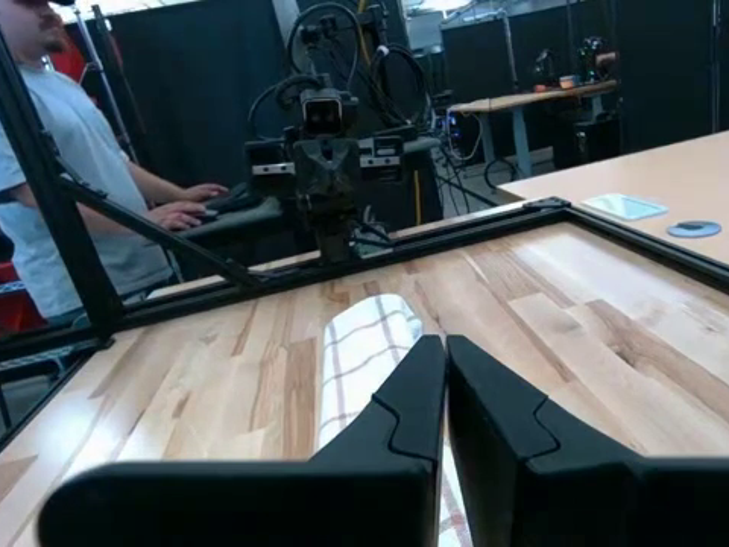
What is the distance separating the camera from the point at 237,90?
2.64 m

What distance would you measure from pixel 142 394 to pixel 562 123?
169.17 inches

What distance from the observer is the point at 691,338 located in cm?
38.4

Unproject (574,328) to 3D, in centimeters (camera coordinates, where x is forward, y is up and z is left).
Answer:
(44.3, -5.2, -19.6)

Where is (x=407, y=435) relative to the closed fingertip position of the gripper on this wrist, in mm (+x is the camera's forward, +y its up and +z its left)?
(-46, -2, 13)

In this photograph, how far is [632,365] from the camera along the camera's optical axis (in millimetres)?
374

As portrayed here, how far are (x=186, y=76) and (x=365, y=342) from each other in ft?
8.45

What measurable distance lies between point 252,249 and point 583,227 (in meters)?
0.91

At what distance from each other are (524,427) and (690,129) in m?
3.54

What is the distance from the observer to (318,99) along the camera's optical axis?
0.59 m

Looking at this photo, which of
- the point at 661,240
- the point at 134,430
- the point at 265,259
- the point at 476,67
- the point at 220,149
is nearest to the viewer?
the point at 134,430

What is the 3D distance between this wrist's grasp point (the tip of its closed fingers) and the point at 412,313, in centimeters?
43.0

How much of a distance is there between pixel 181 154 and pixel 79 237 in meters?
2.19

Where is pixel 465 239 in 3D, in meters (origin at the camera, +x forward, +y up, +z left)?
(0.791, 0.056, -0.166)

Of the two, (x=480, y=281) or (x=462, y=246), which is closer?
(x=480, y=281)

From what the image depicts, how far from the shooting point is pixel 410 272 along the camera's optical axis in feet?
2.34

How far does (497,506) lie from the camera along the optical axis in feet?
0.22

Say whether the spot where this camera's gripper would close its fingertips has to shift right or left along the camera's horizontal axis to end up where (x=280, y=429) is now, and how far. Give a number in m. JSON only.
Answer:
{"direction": "left", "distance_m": 0.088}

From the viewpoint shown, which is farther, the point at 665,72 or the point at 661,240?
the point at 665,72

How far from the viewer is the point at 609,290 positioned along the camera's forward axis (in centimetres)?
50.2

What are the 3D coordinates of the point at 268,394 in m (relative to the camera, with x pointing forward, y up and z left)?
(0.472, -0.114, 0.090)

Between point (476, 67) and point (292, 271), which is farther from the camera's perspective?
point (476, 67)

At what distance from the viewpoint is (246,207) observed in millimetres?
1529

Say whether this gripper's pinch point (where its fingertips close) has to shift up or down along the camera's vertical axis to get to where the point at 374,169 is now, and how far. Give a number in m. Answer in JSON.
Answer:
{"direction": "up", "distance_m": 0.149}

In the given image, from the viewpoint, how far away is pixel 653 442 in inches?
11.73

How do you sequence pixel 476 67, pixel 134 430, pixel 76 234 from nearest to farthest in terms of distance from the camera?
pixel 134 430
pixel 76 234
pixel 476 67

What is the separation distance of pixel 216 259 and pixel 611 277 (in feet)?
1.86
